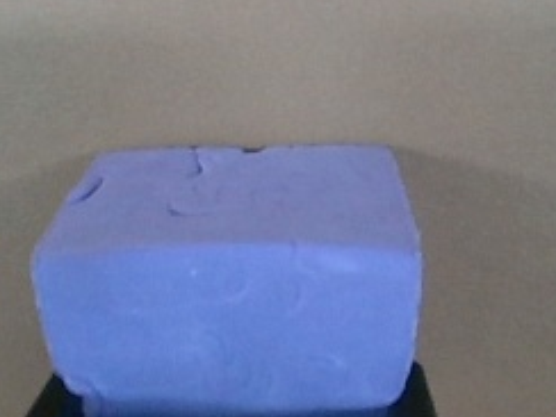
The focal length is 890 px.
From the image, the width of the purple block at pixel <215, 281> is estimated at 57 mm.
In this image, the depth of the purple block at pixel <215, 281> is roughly 130 mm.
